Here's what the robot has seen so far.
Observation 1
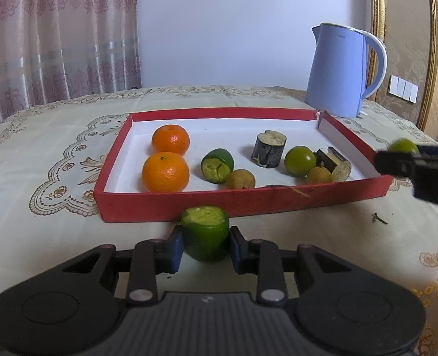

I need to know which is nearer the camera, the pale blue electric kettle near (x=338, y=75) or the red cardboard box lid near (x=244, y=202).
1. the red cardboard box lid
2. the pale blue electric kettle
1
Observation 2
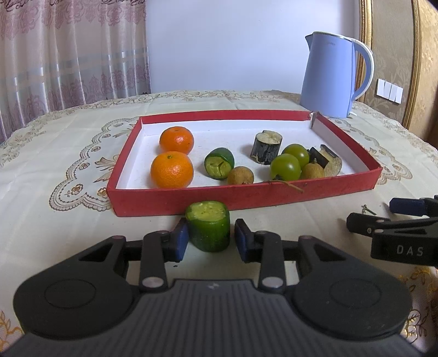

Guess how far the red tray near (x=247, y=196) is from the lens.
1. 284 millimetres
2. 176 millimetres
2
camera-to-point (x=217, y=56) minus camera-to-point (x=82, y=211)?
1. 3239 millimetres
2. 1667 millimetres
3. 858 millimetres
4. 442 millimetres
3
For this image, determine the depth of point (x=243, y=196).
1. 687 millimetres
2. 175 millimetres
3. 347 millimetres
2
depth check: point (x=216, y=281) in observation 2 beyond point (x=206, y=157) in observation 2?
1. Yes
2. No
2
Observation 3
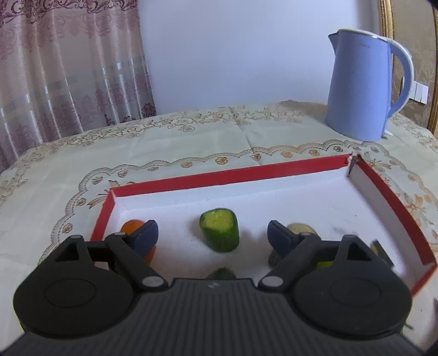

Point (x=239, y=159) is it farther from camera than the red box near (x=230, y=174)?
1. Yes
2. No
1
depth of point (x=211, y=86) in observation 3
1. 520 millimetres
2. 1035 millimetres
2
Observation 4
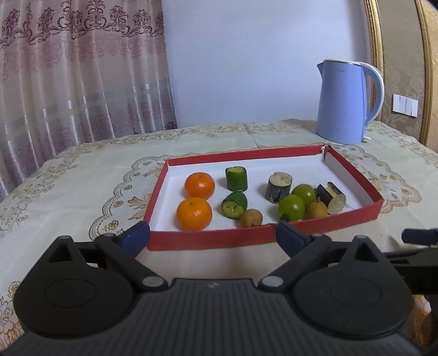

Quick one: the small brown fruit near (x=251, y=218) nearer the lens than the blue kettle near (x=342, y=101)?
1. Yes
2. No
1
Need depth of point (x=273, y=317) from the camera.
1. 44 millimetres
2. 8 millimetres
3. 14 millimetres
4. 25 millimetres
1
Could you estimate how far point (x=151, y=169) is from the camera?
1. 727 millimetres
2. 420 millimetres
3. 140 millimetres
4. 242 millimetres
2
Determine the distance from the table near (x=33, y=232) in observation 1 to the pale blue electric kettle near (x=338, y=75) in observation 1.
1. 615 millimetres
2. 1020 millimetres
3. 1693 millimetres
1
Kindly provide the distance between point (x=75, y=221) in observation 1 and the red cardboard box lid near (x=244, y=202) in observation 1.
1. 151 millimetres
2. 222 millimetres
1
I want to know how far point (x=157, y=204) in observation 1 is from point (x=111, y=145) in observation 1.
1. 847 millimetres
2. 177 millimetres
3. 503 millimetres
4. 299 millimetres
2
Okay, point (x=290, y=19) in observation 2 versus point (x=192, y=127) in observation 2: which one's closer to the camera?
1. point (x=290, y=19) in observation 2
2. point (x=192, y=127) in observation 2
2
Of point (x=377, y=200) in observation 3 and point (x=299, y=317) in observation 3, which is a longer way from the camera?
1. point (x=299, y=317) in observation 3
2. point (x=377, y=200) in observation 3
2
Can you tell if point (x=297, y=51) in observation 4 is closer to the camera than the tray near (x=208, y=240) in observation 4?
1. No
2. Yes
1
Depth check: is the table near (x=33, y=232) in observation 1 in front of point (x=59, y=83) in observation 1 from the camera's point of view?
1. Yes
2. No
1
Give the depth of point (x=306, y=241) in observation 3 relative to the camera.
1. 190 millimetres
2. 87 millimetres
2
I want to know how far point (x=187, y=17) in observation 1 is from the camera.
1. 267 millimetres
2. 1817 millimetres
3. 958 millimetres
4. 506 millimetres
3
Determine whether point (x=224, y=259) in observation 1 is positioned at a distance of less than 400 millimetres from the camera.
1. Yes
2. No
1
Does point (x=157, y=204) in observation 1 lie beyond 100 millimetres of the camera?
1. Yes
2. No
1
